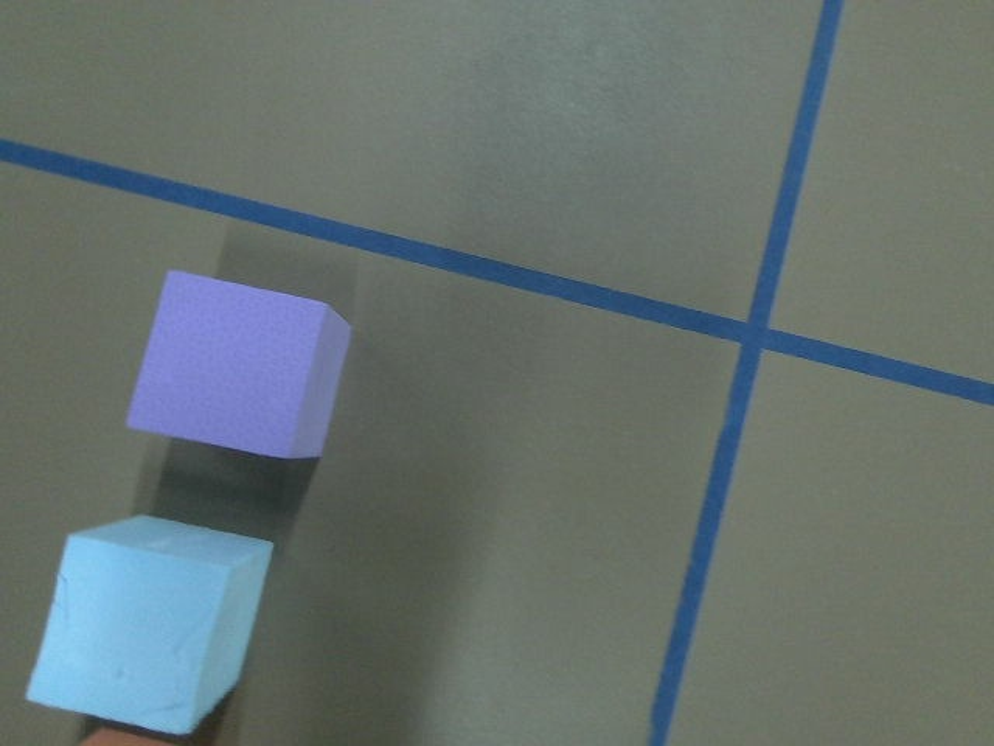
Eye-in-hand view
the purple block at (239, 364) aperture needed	8 cm
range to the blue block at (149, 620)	26 cm
